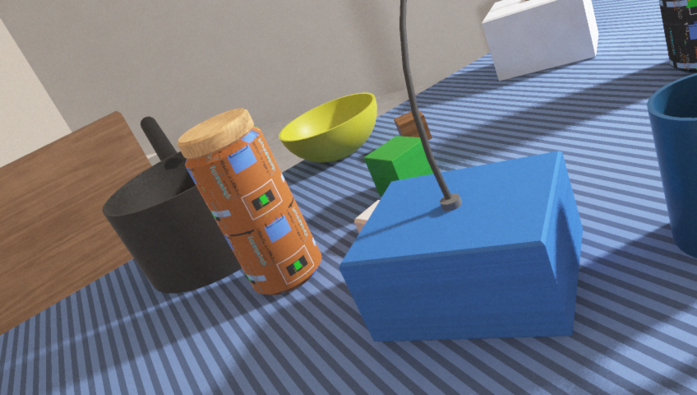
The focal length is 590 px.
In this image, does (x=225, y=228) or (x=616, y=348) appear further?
(x=225, y=228)

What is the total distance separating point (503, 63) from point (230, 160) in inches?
17.22

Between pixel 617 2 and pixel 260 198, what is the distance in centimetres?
67.9

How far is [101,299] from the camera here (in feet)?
2.111

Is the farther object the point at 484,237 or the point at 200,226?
the point at 200,226

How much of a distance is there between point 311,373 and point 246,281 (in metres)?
0.175

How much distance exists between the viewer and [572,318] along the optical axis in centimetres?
33.5

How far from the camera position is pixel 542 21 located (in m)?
0.700

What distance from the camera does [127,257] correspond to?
179.0cm

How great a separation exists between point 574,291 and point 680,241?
0.071m

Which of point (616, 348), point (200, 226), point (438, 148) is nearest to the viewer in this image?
point (616, 348)

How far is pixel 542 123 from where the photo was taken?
59.6 centimetres

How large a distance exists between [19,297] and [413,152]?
1539 millimetres

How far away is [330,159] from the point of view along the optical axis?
2.371 feet

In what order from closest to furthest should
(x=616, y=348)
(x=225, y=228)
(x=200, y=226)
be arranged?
1. (x=616, y=348)
2. (x=225, y=228)
3. (x=200, y=226)

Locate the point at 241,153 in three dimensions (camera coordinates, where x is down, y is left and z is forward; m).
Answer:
(-0.033, 0.082, 0.446)

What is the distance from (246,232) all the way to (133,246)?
0.537 ft

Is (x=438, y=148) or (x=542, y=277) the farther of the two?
(x=438, y=148)

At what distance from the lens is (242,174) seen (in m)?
0.450

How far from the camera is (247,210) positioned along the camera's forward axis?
1.507ft

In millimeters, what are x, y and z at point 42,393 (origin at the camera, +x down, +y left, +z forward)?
(171, 266, 510)

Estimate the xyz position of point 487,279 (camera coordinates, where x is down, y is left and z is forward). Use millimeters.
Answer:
(46, -78, 329)

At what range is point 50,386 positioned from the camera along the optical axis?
0.516m
